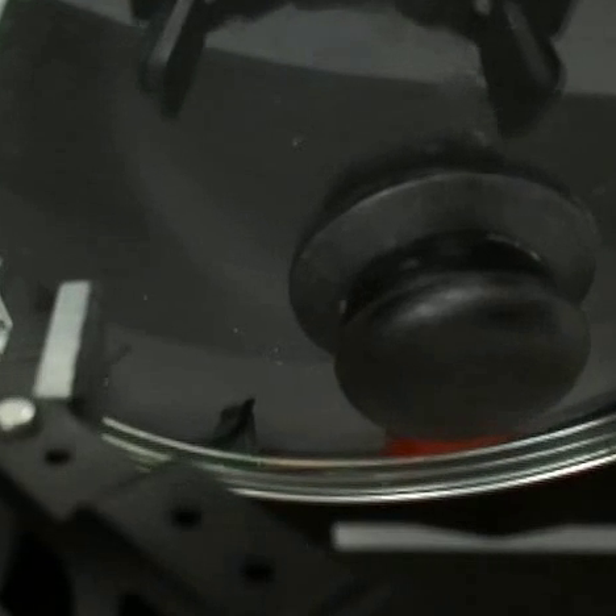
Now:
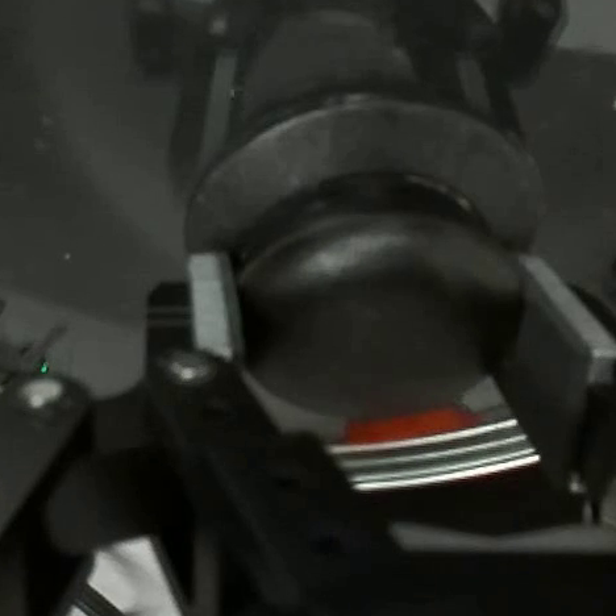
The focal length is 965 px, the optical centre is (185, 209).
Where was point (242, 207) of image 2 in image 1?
[344, 263]
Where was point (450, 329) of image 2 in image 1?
[532, 377]
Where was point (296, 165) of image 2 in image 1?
[394, 237]
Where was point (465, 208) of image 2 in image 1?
[541, 271]
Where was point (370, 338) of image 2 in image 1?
[462, 386]
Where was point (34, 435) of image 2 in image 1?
on the gripper
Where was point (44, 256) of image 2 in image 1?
[143, 305]
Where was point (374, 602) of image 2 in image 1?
on the gripper
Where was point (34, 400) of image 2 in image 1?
on the gripper
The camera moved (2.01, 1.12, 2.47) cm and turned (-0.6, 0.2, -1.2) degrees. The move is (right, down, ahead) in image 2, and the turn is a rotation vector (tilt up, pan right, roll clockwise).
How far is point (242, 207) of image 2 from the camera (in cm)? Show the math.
In image 1: (344, 263)
Lens distortion: small
With the camera's turn undone = (344, 263) rotated by (0.6, -0.2, 1.2) degrees = (339, 256)
Parallax in x = 339 - 242 = 97 px
Pixels from centre = 339 - 185 = 154 px
Depth = (focal length · move right - pixels from centre · move ahead) / parallax = (965 · 2.01 - 154 · 2.47) / 97 = (1939.65 - 380.38) / 97 = 1559.27 / 97 = 16.1 cm
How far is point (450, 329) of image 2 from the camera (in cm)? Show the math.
In image 1: (532, 377)
Lens distortion: small
With the camera's turn undone = (532, 377) rotated by (0.6, -0.2, 1.2) degrees = (524, 374)
Parallax in x = 524 - 450 = 74 px
Pixels from centre = 524 - 185 = 339 px
Depth = (focal length · move right - pixels from centre · move ahead) / parallax = (965 · 2.01 - 339 · 2.47) / 74 = (1939.65 - 837.33) / 74 = 1102.32 / 74 = 14.9 cm
